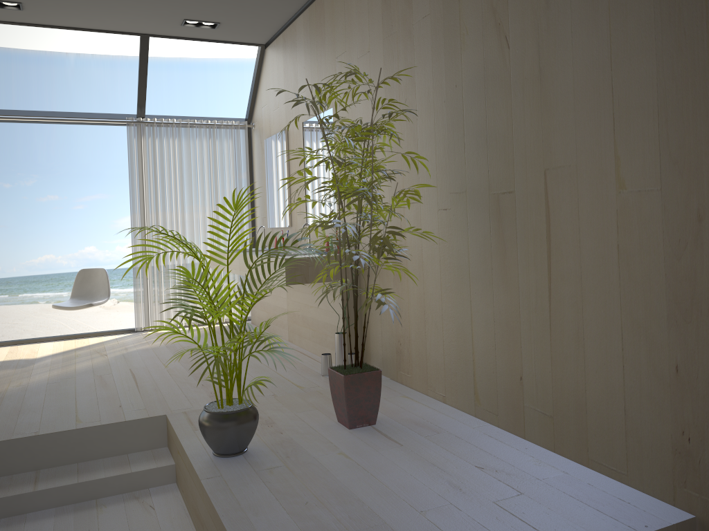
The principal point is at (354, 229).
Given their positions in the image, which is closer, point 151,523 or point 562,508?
point 562,508

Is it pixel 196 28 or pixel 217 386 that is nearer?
pixel 217 386

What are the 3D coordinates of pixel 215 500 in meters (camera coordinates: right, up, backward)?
(-0.50, -0.98, -2.20)

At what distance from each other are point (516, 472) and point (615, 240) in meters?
0.96

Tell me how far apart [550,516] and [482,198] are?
142 cm

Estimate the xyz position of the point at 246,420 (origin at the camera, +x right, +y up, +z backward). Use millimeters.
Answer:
(-454, -811, -2586)

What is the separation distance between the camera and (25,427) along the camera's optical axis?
10.3 ft

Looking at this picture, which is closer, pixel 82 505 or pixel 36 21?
pixel 82 505

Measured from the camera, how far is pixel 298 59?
16.8 feet

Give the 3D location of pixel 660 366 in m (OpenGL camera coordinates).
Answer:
(1.02, -0.46, -2.05)

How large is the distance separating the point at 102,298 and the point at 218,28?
2.62 metres

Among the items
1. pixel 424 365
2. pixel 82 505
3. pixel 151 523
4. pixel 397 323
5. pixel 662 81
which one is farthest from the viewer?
pixel 397 323

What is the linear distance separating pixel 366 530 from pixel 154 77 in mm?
15582

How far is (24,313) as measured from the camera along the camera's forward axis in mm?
14668

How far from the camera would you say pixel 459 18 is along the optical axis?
9.90ft

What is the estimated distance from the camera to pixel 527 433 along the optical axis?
267 centimetres

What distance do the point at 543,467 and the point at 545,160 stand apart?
48.0 inches

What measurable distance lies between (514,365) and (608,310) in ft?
2.05

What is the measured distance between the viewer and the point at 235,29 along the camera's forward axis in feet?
17.9

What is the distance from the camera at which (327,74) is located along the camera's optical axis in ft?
15.0

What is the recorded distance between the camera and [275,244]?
5.41 meters

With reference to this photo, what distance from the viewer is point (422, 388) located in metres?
3.48

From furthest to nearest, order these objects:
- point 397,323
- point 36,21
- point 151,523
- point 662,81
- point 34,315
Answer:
point 34,315, point 36,21, point 397,323, point 151,523, point 662,81
